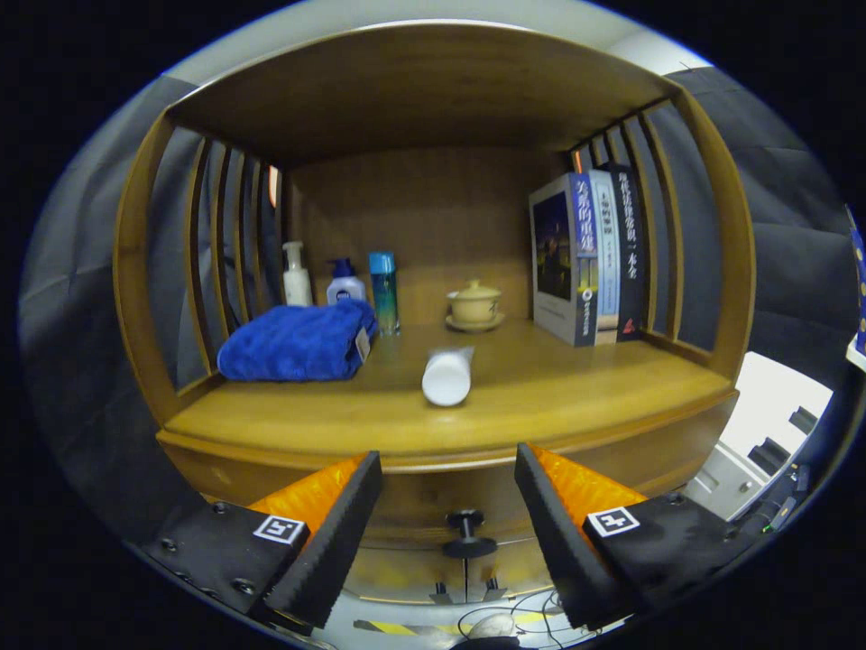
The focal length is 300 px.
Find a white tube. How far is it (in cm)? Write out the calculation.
Position in the image: (447, 376)
Opposite edges: (423, 374), (471, 378)
Size in the image = sqrt((471 - 423)**2 + (378 - 374)**2) = 48 px
True size ~ 4.1 cm
Depth = focal length * true size / size in the image = 300 * 4.1 / 48 = 25.6 cm
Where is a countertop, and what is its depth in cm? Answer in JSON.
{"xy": [582, 397], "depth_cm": 24.4}
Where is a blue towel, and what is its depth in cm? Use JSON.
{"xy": [298, 341], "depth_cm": 30.7}
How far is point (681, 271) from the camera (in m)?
0.266
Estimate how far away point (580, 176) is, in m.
0.297
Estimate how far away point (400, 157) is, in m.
0.461
